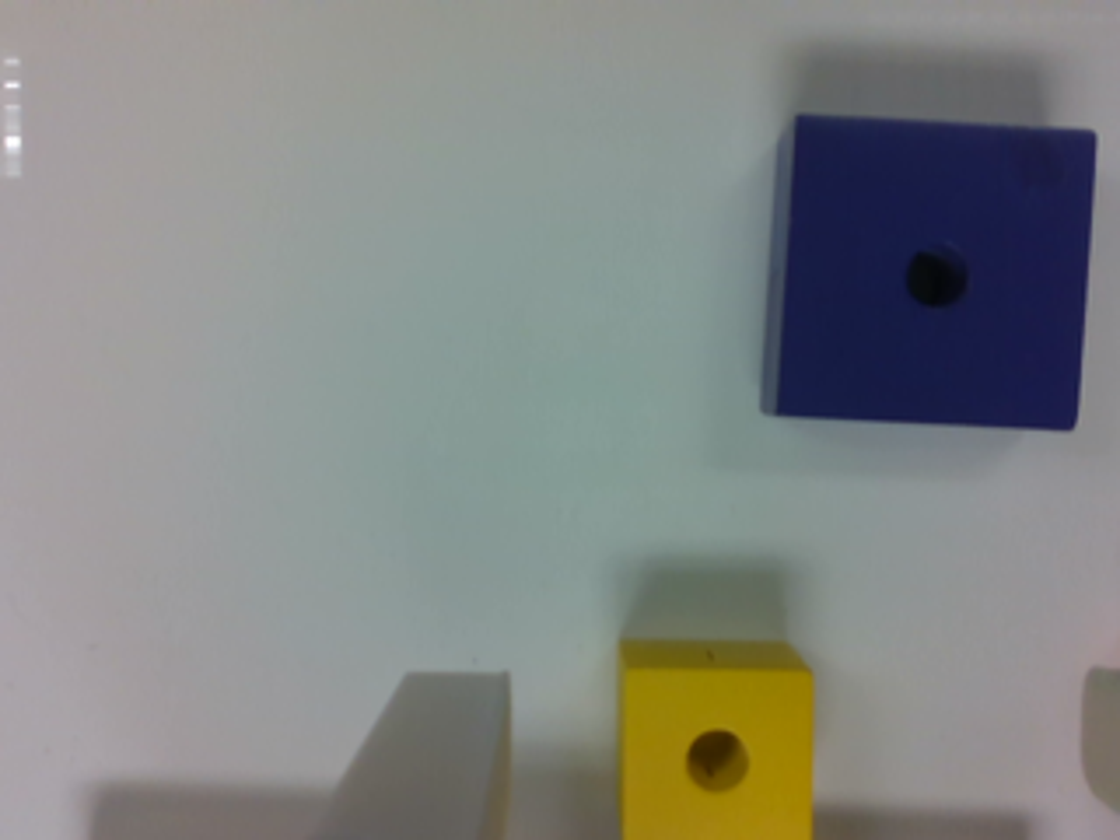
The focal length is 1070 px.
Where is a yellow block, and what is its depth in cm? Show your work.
Location: (719, 712)
Opposite edges: (621, 740), (810, 740)
Size in the image = 810 - 621 = 189 px
Actual size ≈ 5.0 cm
Depth = focal length × actual size / size in the image = 1070 × 5.0 / 189 = 28.3 cm
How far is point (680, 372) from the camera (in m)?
0.312
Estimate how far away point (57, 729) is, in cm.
31.5
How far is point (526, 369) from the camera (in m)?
0.312
